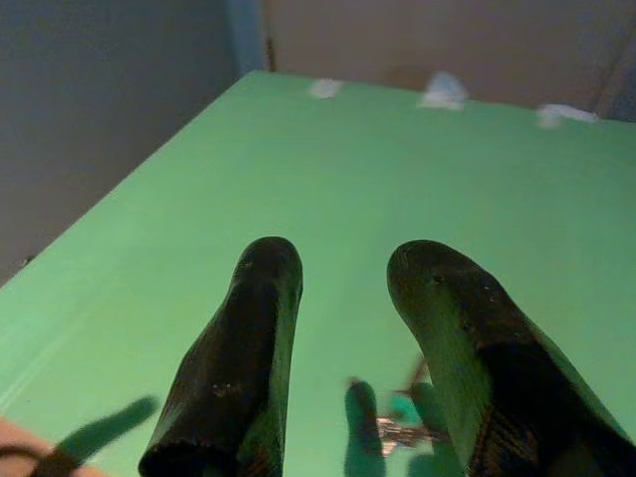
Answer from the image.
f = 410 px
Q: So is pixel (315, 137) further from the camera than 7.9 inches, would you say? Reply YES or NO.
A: YES
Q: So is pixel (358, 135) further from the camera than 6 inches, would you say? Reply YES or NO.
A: YES
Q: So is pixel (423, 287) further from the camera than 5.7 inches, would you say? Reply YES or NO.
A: NO
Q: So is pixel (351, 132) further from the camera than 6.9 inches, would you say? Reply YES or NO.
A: YES
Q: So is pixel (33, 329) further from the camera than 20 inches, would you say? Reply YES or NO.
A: NO
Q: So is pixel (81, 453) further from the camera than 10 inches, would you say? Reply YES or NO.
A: NO
